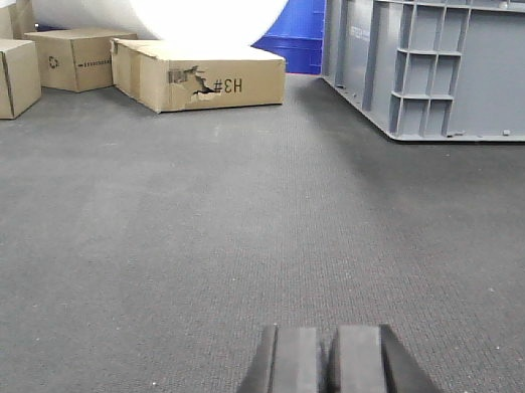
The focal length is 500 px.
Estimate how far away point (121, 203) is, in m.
0.516
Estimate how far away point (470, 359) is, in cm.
33.2
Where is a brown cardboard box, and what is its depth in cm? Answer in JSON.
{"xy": [168, 75], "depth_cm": 82.1}
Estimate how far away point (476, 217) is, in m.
0.541
